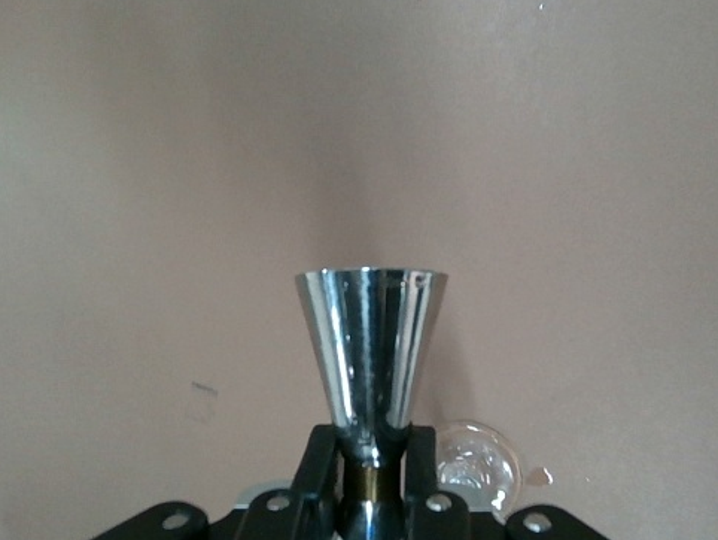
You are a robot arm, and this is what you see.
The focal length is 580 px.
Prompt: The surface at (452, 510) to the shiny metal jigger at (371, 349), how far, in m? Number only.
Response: 0.042

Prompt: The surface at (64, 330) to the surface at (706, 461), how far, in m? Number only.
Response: 0.433

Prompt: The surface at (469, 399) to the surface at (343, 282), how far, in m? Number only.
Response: 0.242

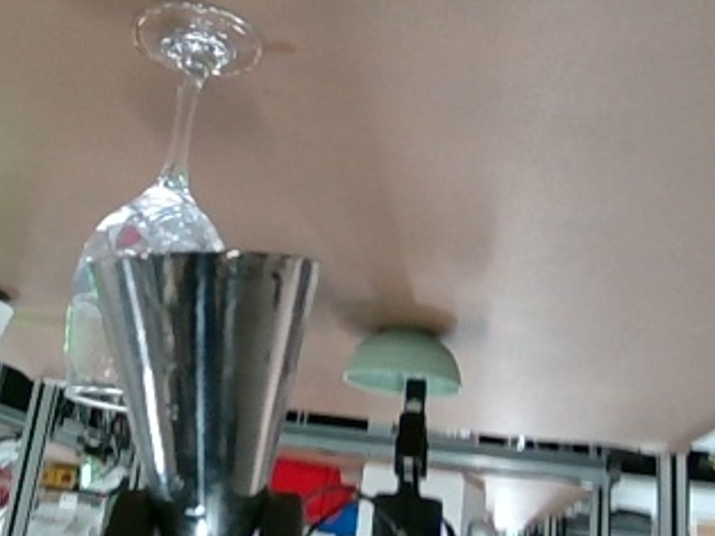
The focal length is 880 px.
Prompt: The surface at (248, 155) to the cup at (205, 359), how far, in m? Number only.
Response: 0.471

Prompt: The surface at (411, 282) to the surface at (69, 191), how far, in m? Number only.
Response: 0.327

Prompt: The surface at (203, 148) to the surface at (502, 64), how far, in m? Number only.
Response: 0.225

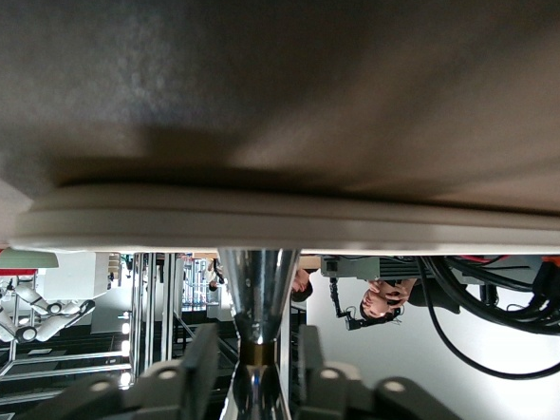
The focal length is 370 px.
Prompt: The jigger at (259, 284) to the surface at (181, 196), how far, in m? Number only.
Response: 0.036

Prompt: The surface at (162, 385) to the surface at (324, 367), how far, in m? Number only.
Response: 0.051

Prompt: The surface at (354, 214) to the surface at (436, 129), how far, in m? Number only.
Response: 0.033

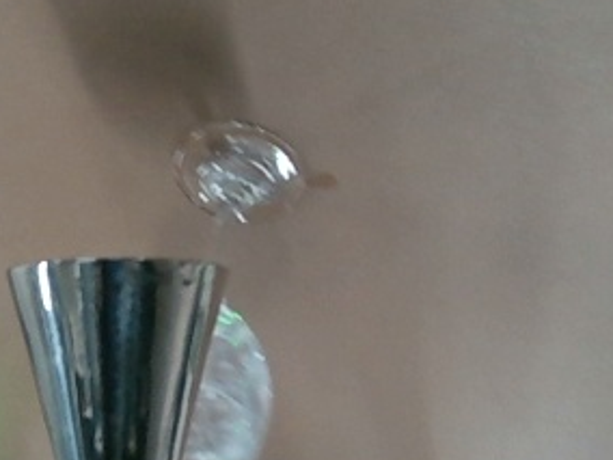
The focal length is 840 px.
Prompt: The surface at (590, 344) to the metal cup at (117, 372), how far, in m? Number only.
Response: 0.431

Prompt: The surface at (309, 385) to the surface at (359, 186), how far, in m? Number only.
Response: 0.198

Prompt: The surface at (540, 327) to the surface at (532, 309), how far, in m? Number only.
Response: 0.017

